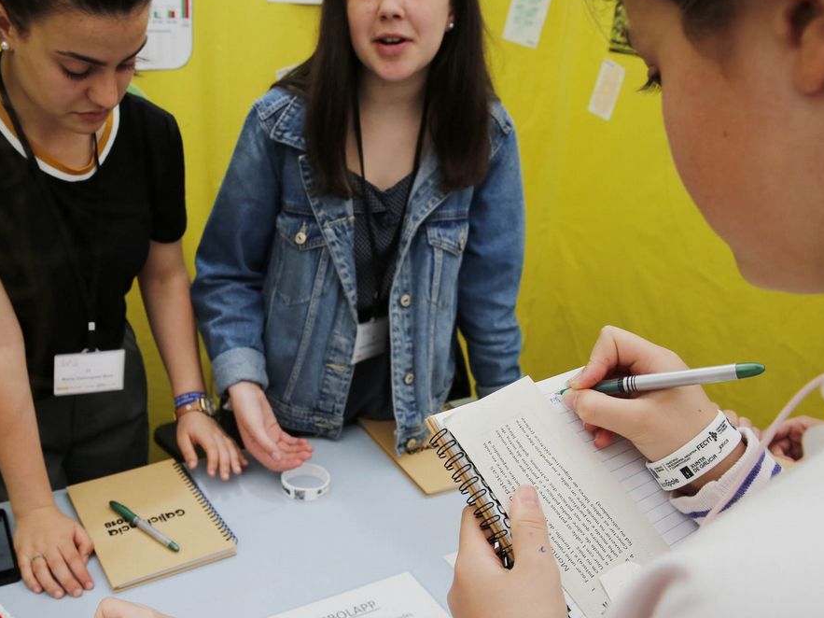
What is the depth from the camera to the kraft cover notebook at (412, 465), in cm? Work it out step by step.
Edges: (379, 421), (448, 493)
Physical span across the view ≈ 17.2 cm
Span in the image = √((448 - 379)² + (493 - 421)²) = 100 px
Focal length ≈ 730 px
Distance from the camera = focal length · physical span / span in the image = 730 · 17.2 / 100 = 125.6 cm
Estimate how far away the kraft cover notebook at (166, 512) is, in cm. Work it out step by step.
Edges: (94, 554), (220, 516)
Physical span across the view ≈ 19.7 cm
Span in the image = √((220 - 94)² + (554 - 516)²) = 132 px
Distance from the camera = focal length · physical span / span in the image = 730 · 19.7 / 132 = 108.9 cm
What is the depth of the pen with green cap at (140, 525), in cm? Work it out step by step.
Edges: (109, 501), (178, 552)
Physical span across the view ≈ 12.6 cm
Span in the image = √((178 - 109)² + (552 - 501)²) = 86 px
Distance from the camera = focal length · physical span / span in the image = 730 · 12.6 / 86 = 107.0 cm
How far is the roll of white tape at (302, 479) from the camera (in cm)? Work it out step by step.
Edges: (280, 481), (331, 481)
Physical span across the view ≈ 8.4 cm
Span in the image = 331 - 280 = 51 px
Distance from the camera = focal length · physical span / span in the image = 730 · 8.4 / 51 = 120.2 cm
